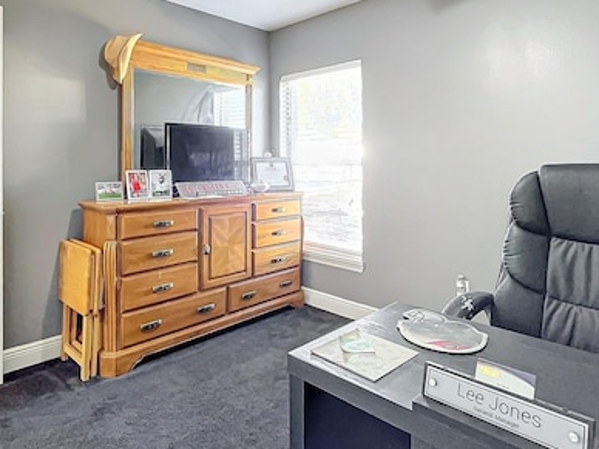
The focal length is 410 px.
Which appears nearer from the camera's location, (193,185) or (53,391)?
(53,391)

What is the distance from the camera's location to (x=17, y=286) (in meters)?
2.49

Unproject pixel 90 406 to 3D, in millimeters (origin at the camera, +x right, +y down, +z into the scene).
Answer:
(-1062, 900, 2188)

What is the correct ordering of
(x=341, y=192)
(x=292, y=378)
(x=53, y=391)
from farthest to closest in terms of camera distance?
(x=341, y=192) > (x=53, y=391) > (x=292, y=378)

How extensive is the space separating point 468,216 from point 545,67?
0.97 metres

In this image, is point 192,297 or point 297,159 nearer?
point 192,297

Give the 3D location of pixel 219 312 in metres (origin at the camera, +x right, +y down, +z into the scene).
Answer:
(-0.57, 0.60, 2.99)

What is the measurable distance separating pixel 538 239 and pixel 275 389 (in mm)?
1539

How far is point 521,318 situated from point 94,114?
8.84 feet

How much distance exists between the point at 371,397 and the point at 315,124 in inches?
111

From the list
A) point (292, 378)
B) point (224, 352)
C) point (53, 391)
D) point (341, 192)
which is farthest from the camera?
point (341, 192)

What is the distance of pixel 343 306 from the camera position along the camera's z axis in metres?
3.39

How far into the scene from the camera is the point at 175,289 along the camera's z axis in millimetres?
2695

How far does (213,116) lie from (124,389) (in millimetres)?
2028

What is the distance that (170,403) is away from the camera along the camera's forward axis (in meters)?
2.22

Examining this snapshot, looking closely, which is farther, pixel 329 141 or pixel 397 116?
pixel 329 141

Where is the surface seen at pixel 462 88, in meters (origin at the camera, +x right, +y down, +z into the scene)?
(1.04, -0.88, 2.54)

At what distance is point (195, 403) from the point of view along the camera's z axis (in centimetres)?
223

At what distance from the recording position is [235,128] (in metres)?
3.33

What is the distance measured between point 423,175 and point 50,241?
97.7 inches

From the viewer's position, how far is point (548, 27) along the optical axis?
2.18m

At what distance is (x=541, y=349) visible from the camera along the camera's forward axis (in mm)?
1177

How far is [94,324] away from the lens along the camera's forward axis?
240cm
